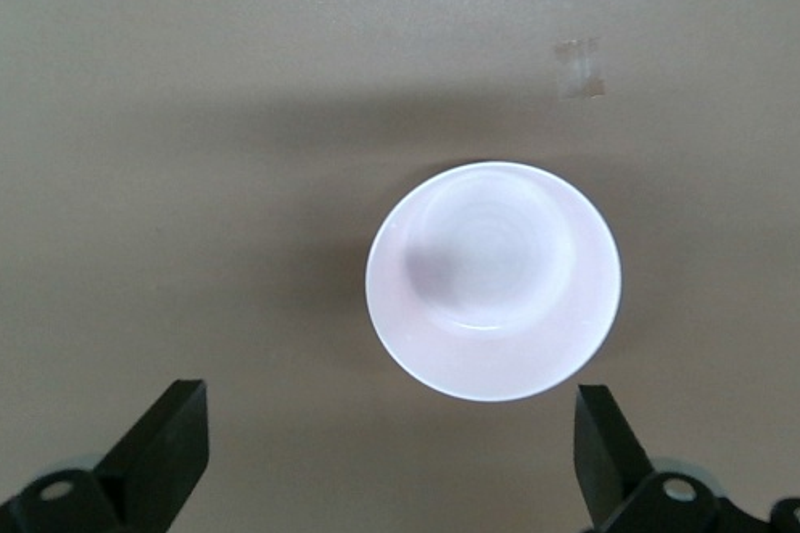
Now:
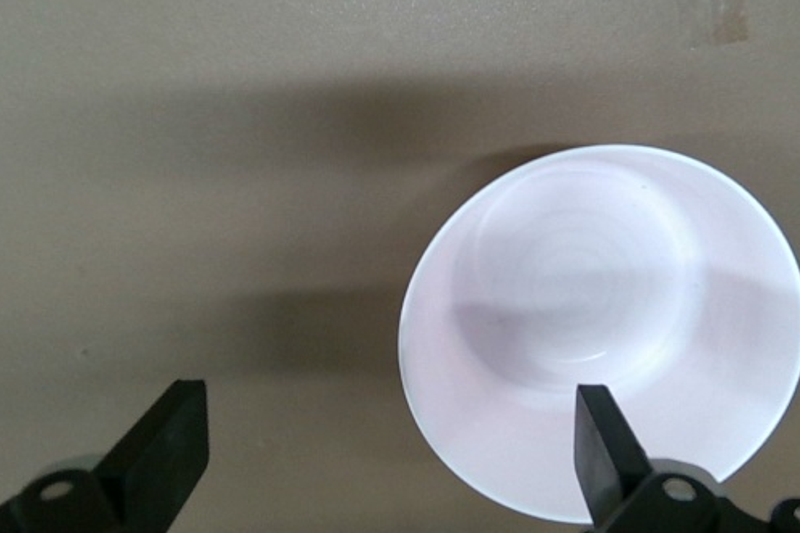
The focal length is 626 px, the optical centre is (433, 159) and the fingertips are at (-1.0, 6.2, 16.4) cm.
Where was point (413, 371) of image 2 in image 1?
[377, 306]
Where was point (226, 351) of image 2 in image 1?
[251, 287]
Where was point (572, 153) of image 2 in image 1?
[486, 165]
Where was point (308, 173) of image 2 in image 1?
[305, 166]
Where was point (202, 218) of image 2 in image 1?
[233, 194]
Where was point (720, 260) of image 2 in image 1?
[580, 244]
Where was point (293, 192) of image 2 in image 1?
[294, 178]
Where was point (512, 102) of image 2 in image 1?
[446, 127]
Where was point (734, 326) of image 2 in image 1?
[586, 288]
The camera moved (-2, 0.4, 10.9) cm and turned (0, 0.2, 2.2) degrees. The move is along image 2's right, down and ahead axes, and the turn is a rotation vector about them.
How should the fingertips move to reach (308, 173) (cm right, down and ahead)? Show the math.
In image 1: (305, 166)
Lens distortion: small
With the camera's turn undone = (305, 166) rotated by (0, -0.2, -2.2) degrees = (303, 171)
Parallax in x = 303 - 308 = -5 px, too small to triangulate
Estimated depth ≈ 21.3 cm
Right of the camera = (x - centre x) × depth / focal length = (308 - 433) × 21.3 / 626 = -4.3 cm
Down from the camera = (y - centre y) × depth / focal length = (173 - 159) × 21.3 / 626 = 0.5 cm
From the fingertips = (right, down, depth) - fingertips = (-4.3, 0.5, 21.3) - (-1.0, 6.2, 16.4) = (-3.3, -5.7, 4.9) cm
Is that point where the fingertips would close? no
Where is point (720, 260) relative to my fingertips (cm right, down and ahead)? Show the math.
In image 1: (580, 244)
Lens distortion: small
With the camera's turn undone = (580, 244) rotated by (0, -0.2, -2.2) degrees = (581, 238)
Parallax in x = 581 - 720 = -139 px
Pixels from centre = 581 - 433 = 148 px
Depth = (focal length × move right - pixels from centre × move ahead) / parallax = (626 × (-2) - 148 × 10.9) / (-139) = (-1252 - 1613.2) / (-139) = -2865.2 / (-139) = 20.6 cm
Right of the camera = (x - centre x) × depth / focal length = (720 - 433) × 20.6 / 626 = 9.4 cm
Down from the camera = (y - centre y) × depth / focal length = (260 - 159) × 20.6 / 626 = 3.3 cm
From the fingertips = (right, down, depth) - fingertips = (9.4, 3.3, 20.6) - (-1.0, 6.2, 16.4) = (10.4, -2.9, 4.2) cm
Is that point where the fingertips would close? no
